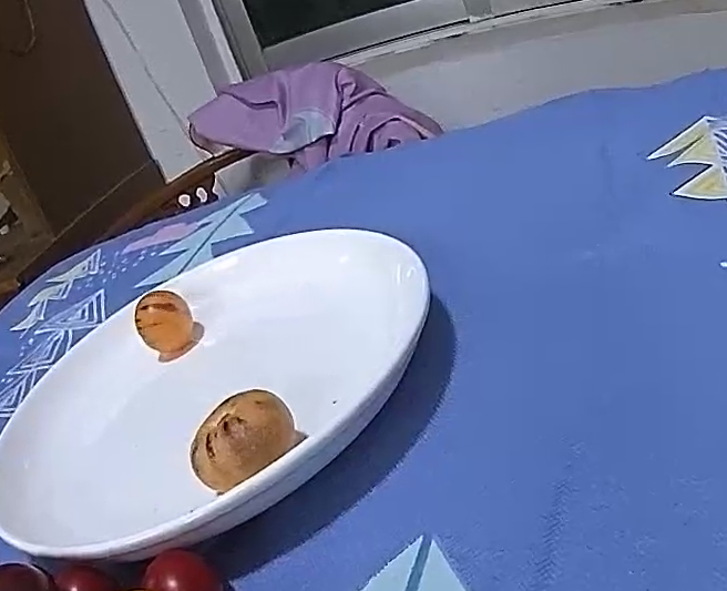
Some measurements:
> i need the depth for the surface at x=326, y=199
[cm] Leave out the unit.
56.2
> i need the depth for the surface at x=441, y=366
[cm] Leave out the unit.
31.7
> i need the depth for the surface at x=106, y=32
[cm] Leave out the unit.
144.5
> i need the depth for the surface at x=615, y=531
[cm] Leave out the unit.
20.3
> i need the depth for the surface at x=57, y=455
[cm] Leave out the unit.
35.9
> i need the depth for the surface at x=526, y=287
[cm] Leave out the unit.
35.1
